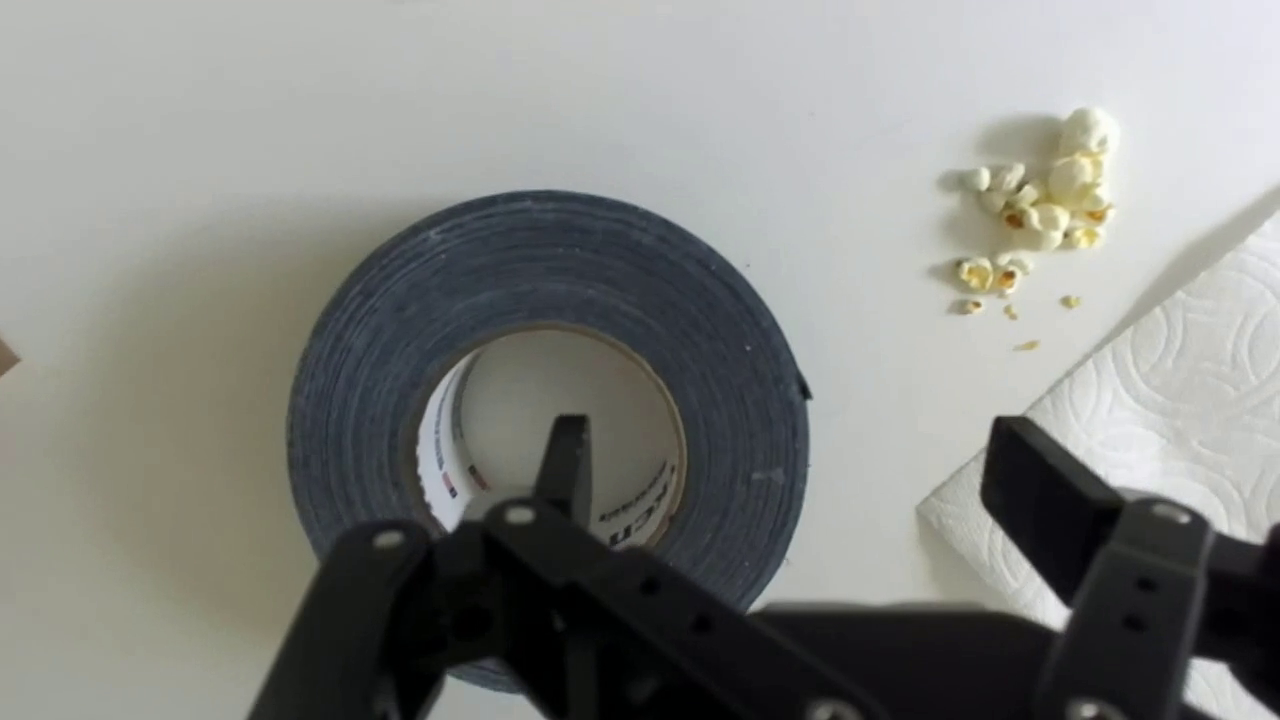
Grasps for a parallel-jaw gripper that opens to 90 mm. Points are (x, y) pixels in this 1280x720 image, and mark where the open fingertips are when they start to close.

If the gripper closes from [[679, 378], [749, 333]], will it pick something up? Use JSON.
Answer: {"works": false, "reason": "too_narrow"}

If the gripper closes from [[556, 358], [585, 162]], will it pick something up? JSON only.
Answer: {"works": true}

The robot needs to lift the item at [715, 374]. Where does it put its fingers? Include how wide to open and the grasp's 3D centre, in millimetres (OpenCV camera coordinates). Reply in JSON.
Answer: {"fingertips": [[565, 357], [581, 161]], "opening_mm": 61, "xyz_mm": [-22, -32, 230]}

